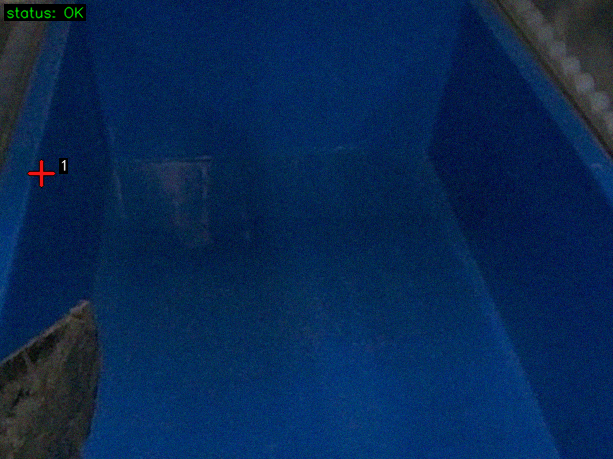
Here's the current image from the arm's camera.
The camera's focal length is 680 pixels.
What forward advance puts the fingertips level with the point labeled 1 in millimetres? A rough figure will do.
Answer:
278 millimeters.
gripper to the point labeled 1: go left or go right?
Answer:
Left.
